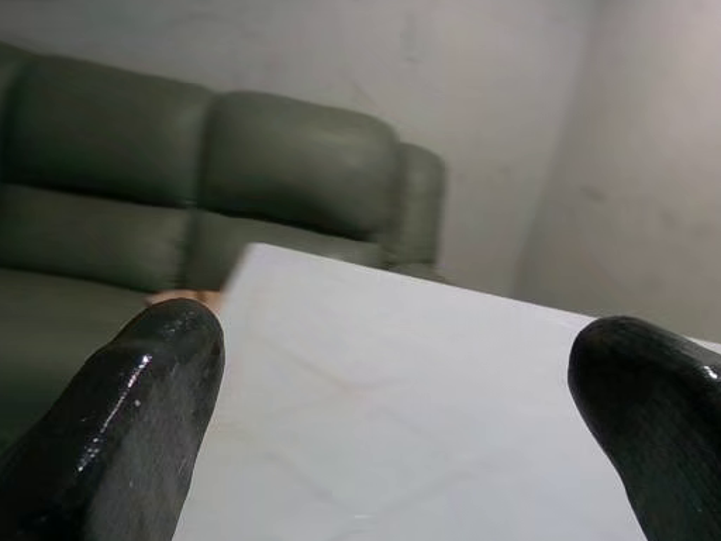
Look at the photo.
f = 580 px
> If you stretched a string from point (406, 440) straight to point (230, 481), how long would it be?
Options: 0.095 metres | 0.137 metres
0.137 metres
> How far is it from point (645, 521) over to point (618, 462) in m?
0.009 metres
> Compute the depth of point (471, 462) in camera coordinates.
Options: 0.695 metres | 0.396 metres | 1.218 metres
0.396 metres
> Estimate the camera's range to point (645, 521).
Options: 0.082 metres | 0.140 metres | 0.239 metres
0.082 metres
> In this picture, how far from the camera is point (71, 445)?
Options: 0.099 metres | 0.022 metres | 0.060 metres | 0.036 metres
0.060 metres
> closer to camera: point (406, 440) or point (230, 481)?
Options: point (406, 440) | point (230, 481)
point (230, 481)
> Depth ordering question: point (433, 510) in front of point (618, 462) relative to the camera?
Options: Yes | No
No
